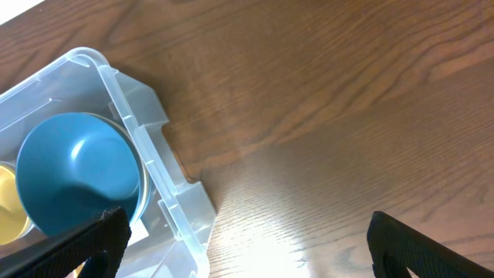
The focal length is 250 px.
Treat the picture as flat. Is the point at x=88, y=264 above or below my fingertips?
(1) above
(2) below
(2)
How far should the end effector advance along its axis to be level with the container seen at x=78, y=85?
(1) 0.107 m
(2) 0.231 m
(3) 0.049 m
(2)
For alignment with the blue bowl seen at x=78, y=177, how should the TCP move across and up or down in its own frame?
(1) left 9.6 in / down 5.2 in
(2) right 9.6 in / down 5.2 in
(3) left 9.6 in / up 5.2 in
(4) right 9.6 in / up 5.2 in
(1)
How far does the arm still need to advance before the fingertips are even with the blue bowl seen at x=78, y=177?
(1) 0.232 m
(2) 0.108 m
(1)
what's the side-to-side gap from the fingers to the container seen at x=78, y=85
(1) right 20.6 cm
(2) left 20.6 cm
(2)
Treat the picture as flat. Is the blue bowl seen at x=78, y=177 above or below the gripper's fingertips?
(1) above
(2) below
(1)
